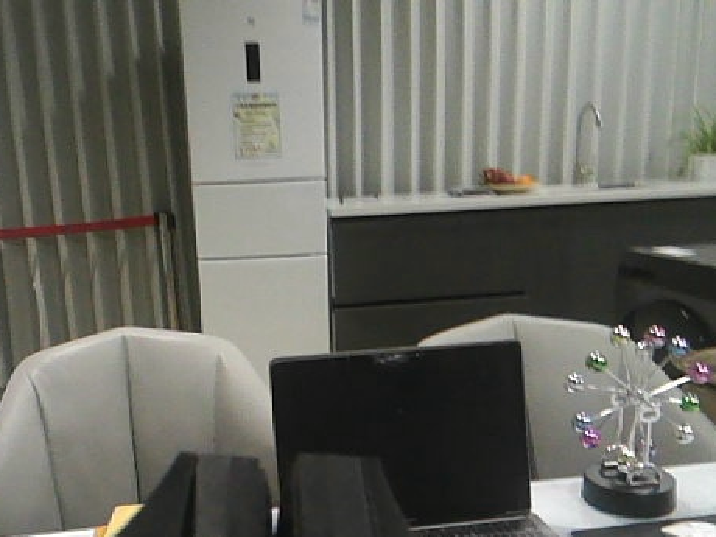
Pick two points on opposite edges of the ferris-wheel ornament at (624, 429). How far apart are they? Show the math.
True span ≈ 22.6 cm
Edges: (604, 510), (651, 326)
Span in pixels = √((651 − 604)² + (510 − 326)²) = 190 px
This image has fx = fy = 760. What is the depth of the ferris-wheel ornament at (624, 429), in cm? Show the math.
Distance = focal length × true span ÷ span in pixels = 760 × 22.6 ÷ 190 = 90.4 cm
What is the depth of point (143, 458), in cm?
122.5
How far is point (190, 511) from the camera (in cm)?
10.0
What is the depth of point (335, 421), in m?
0.869
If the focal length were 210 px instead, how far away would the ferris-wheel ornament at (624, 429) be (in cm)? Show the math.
Distance = focal length × true span ÷ span in pixels = 210 × 22.6 ÷ 190 = 25.0 cm
